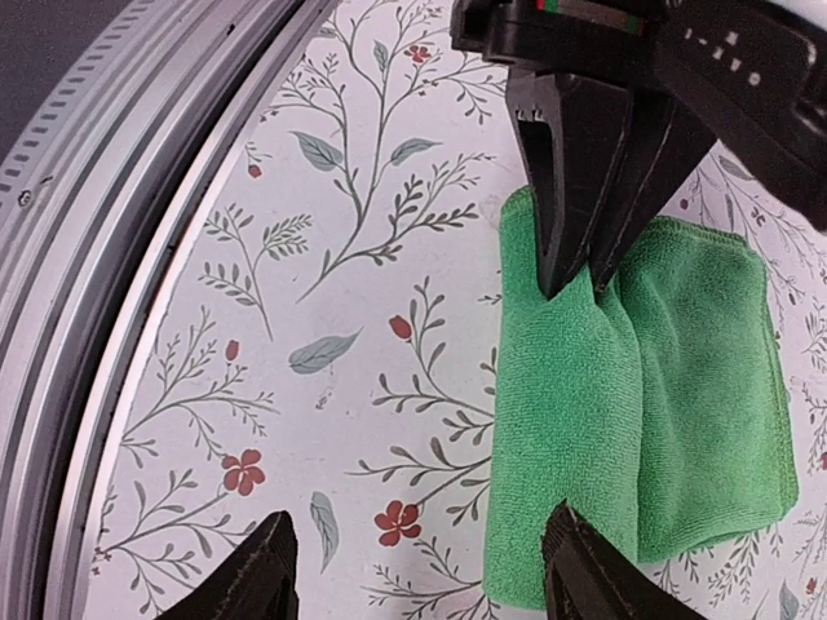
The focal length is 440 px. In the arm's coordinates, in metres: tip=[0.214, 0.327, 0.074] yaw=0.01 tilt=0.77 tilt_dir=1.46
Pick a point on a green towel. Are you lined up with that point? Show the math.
Green towel: at (633, 388)
Where the gripper would land if it went straight down: (401, 501)
Gap right in the picture ≈ 0.073 m
Gap up in the picture ≈ 0.035 m
Picture right, in the arm's axes = (cos(yaw), sin(yaw)) = (cos(0.01), sin(0.01)) = (1.000, 0.010)
Picture up, in the arm's axes = (-sin(yaw), cos(yaw)) = (-0.010, 1.000)
Move = gap right · picture right + gap up · picture up = 0.073 · (1.000, 0.010) + 0.035 · (-0.010, 1.000) = (0.073, 0.036) m
New position = tip + move = (0.214, 0.327) + (0.073, 0.036) = (0.287, 0.363) m
Length of the move = √(0.073² + 0.036²) = 0.081 m
Lined up (within 0.02 m)? 0.081 ≥ 0.02, so no
